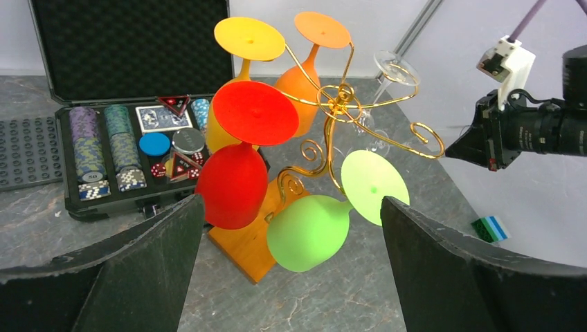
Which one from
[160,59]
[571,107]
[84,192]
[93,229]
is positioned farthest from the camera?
[160,59]

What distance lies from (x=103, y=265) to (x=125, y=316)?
1.9 centimetres

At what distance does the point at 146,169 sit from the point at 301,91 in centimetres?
29.2

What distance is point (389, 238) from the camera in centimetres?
13.5

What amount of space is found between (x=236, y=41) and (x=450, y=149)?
366mm

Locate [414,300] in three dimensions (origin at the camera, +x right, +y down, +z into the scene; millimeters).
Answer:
(42, 49, 108)

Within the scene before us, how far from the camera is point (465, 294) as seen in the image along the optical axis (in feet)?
0.25

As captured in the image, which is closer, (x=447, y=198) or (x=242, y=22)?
(x=242, y=22)

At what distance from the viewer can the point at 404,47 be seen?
3.210 ft

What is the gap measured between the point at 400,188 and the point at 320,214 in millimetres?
85

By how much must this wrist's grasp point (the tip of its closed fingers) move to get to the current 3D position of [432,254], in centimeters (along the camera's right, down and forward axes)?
(4.4, 0.9, -5.6)

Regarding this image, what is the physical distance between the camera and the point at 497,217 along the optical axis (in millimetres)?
803

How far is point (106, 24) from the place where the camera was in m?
0.53

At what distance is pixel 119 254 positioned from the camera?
79 mm

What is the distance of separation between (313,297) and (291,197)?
191 mm

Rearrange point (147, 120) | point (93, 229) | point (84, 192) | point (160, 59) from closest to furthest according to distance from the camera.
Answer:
point (84, 192) < point (93, 229) < point (147, 120) < point (160, 59)

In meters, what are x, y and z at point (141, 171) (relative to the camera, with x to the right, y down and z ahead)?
(-0.260, 0.007, 0.493)

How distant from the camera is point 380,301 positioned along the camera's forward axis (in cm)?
56.7

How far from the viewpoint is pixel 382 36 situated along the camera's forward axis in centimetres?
92.7

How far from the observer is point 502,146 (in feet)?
1.27

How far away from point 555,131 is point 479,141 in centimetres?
9.1

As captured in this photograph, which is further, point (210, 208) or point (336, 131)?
point (336, 131)

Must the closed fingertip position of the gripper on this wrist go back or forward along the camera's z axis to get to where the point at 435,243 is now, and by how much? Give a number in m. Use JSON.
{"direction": "back", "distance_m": 0.058}

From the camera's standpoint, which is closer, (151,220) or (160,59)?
(151,220)

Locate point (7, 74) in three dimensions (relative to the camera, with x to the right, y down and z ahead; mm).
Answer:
(-561, -179, 572)

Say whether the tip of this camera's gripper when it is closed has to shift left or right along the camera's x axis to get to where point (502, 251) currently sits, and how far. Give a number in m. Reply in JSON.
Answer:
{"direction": "right", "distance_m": 0.060}

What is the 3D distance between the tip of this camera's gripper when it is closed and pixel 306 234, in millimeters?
181
